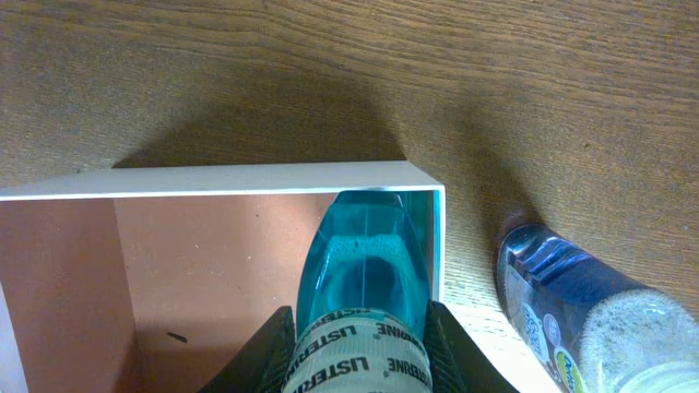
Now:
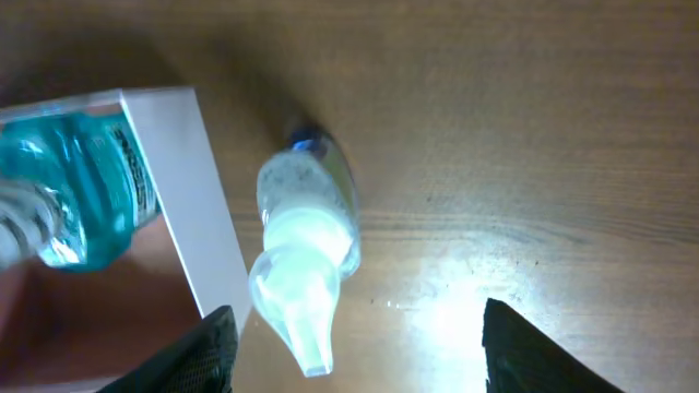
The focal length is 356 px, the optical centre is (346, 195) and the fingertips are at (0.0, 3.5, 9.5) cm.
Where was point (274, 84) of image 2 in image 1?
[505, 168]
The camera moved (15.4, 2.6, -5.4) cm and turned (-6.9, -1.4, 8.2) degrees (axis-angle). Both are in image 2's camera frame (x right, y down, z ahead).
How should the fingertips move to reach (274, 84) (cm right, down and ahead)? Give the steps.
Same point in image 1: (505, 168)
Lens distortion: small
With the camera's turn undone = (505, 168) rotated by (6.9, 1.4, -8.2) degrees = (510, 100)
Parallax in x = 510 − 274 = 236 px
Pixels from centre = 510 − 346 = 164 px
Depth = (focal length × move right − pixels from centre × move ahead) ÷ parallax = (356 × 15.4 − 164 × (-5.4)) ÷ 236 = (5482.4 − (-885.6)) ÷ 236 = 6368 ÷ 236 = 27.0 cm
Right of the camera = (x − centre x) × depth ÷ focal length = (274 − 346) × 27.0 ÷ 356 = -5.5 cm
Down from the camera = (y − centre y) × depth ÷ focal length = (84 − 195) × 27.0 ÷ 356 = -8.4 cm
From the fingertips = (right, down, depth) − fingertips = (-5.5, -8.4, 27.0) − (0.0, 3.5, 9.5) = (-5.5, -11.9, 17.5) cm
Would closing now pinch that exact spot? no
